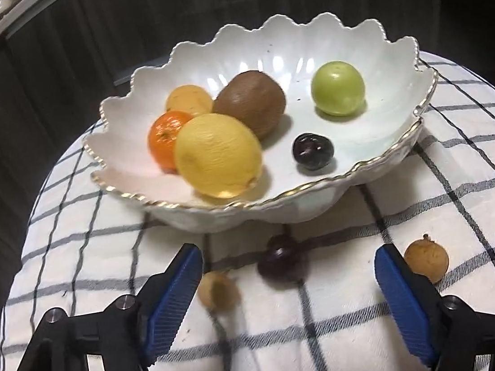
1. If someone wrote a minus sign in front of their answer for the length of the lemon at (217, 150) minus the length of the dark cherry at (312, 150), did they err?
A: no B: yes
B
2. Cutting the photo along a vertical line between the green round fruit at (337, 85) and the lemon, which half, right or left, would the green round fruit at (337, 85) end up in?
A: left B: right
B
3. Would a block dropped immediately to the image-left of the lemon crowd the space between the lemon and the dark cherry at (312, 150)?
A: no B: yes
A
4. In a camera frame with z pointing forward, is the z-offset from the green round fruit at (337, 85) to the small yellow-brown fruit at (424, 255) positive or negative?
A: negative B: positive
A
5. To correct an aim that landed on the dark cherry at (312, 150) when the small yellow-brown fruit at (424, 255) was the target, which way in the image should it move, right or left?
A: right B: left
A
